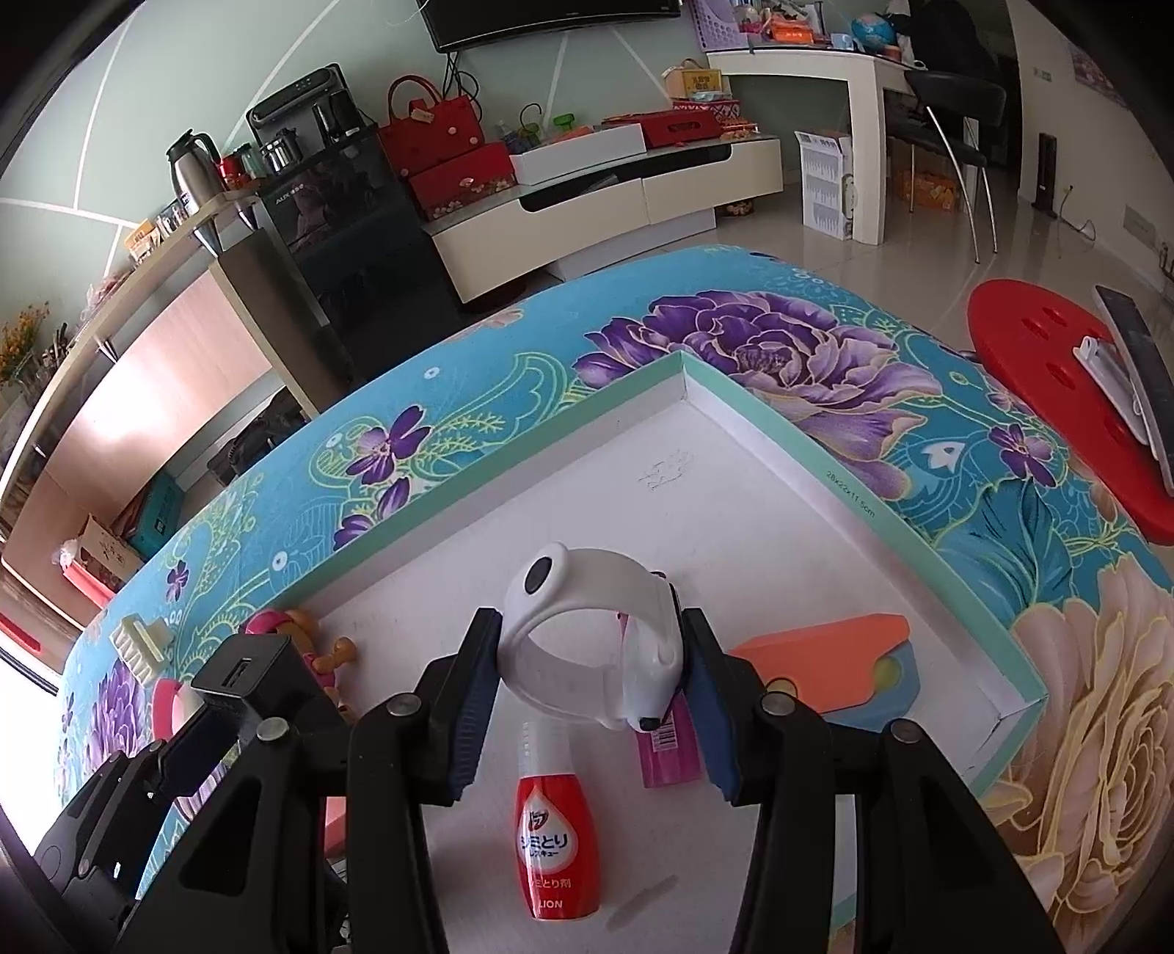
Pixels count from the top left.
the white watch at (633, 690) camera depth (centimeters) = 10.6
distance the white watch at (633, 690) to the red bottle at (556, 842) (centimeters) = 6.2
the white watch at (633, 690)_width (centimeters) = 4.1
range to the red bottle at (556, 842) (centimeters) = 11.1
